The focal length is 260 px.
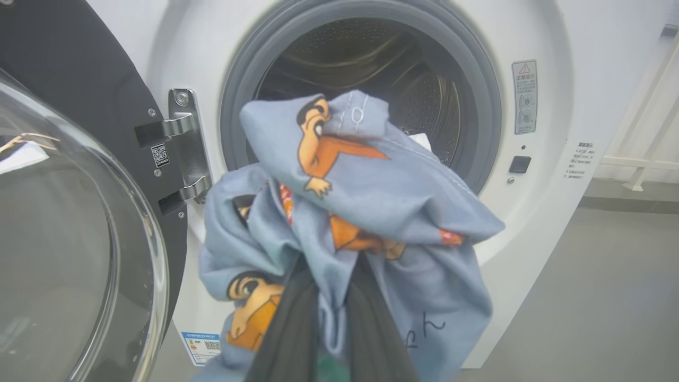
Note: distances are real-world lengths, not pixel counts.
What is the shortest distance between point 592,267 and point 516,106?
91.0cm

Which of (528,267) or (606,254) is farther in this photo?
(606,254)

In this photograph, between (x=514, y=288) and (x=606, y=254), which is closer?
(x=514, y=288)

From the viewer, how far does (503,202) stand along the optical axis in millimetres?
347

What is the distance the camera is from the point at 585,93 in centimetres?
26.7

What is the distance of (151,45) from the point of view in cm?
23.9

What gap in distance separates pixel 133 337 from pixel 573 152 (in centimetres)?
47.2

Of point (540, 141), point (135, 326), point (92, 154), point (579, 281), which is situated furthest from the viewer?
point (579, 281)

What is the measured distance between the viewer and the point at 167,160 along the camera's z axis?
0.257 meters

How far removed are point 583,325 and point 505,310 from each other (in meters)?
0.430

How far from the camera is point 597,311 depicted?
66.5cm

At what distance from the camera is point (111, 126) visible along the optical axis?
196 millimetres

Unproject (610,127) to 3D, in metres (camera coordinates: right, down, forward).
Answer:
(0.314, -0.062, 0.284)

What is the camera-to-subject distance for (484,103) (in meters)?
0.286

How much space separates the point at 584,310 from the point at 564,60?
2.513ft

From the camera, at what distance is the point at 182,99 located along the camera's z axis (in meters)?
0.272

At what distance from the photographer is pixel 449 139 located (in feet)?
1.174

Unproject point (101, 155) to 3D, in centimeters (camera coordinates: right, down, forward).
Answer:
(-12.3, -1.3, 13.3)

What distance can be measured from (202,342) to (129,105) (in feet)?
1.344

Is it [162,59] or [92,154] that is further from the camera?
[162,59]

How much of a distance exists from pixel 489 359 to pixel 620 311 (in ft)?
1.547

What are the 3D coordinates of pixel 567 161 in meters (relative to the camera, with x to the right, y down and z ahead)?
(0.275, -0.024, 0.302)

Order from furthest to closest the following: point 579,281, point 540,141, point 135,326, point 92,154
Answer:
point 579,281, point 540,141, point 135,326, point 92,154
